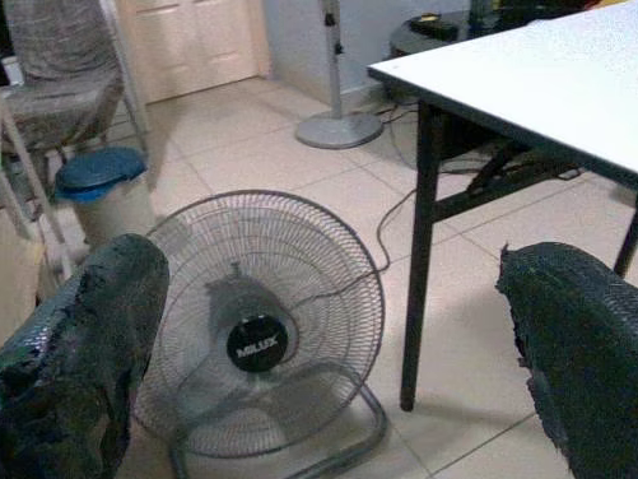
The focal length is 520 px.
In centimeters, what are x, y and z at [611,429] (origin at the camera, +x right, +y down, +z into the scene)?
(3.9, 2.5, 7.2)

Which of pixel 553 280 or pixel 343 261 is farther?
pixel 343 261

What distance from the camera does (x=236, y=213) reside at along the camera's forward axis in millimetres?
760

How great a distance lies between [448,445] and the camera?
94.2 centimetres

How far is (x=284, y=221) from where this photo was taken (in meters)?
0.77

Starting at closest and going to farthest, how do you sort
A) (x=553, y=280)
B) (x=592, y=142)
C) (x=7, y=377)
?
1. (x=7, y=377)
2. (x=553, y=280)
3. (x=592, y=142)

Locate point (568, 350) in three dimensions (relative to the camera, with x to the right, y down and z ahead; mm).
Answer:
(37, 17, 80)

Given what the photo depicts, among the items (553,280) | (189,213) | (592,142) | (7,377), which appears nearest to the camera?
(7,377)

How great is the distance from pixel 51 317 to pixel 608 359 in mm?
74

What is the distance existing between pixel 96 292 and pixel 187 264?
0.71 m

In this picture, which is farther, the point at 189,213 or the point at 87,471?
the point at 189,213

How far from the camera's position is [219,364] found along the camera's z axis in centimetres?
78.2

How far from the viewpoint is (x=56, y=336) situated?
6.4 cm

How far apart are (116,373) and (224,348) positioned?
28.61 inches

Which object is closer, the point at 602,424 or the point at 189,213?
the point at 602,424

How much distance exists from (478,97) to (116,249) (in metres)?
0.52

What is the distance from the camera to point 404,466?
91.4cm

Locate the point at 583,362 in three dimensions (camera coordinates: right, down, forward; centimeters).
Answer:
(3.8, 1.8, 7.7)

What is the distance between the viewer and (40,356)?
2.42 inches

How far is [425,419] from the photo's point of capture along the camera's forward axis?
98.4cm

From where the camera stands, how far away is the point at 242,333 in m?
0.76

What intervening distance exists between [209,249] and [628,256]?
86.6 cm
